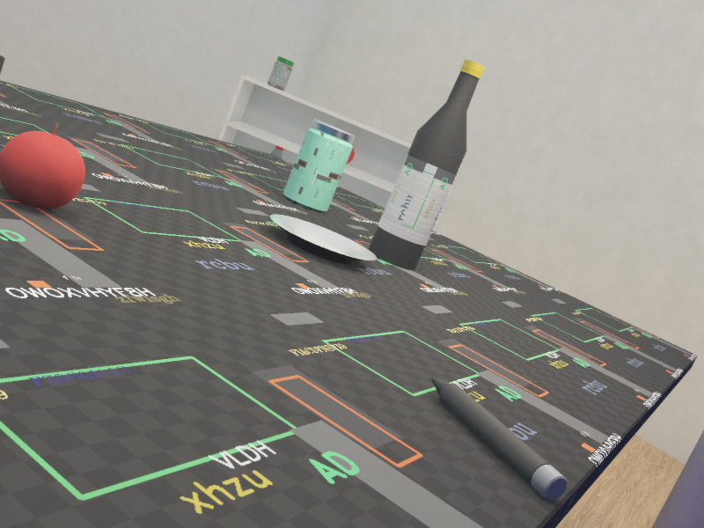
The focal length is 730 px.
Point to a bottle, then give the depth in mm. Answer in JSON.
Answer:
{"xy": [426, 177], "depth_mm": 1015}

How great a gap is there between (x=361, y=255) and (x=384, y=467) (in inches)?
21.76

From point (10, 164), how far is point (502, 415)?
1.424 feet

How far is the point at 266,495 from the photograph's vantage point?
32.5 cm

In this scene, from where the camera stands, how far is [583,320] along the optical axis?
1.264m

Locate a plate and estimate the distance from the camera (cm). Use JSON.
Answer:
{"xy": [321, 239], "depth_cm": 96.8}

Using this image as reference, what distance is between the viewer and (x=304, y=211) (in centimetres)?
119.1

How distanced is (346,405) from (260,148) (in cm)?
221.7

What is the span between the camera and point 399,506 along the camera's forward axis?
0.364 meters

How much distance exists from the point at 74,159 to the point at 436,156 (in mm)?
540

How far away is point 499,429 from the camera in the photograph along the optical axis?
48.6 centimetres

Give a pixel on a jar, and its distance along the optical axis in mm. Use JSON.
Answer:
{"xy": [319, 166], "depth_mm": 1210}

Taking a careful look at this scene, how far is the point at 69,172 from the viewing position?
0.593 metres

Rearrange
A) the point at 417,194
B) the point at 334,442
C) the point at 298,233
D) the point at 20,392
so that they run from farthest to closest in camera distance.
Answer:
1. the point at 417,194
2. the point at 298,233
3. the point at 334,442
4. the point at 20,392

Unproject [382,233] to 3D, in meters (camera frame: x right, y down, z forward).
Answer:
(0.043, -0.043, 1.045)

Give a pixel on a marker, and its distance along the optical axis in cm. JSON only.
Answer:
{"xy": [502, 441], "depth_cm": 47.8}

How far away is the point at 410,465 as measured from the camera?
41.6cm

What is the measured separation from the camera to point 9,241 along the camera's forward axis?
506 millimetres

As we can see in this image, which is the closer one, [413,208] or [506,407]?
[506,407]

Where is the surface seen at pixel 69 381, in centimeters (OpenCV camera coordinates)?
(-13.6, 5.7, 35.3)

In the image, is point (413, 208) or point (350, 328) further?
point (413, 208)
